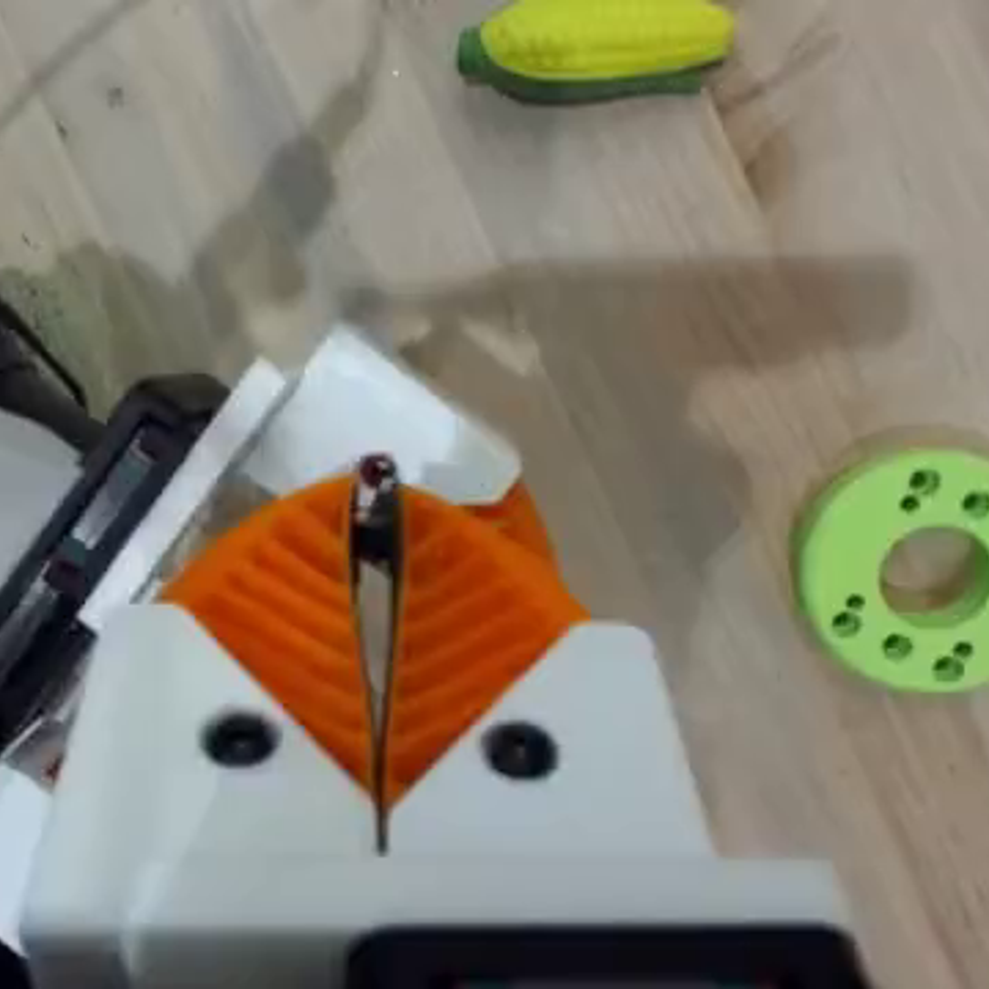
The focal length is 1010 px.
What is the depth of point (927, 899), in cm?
40.1
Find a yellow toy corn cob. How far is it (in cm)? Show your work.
Pixel: (597, 45)
Endpoints: (454, 53), (732, 53)
Span in pixels = 732 - 454 = 278 px
Real span ≈ 9.2 cm
Depth = focal length * real span / span in pixels = 1010 * 9.2 / 278 = 33.4 cm
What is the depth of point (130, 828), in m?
0.103
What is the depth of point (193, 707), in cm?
11.8
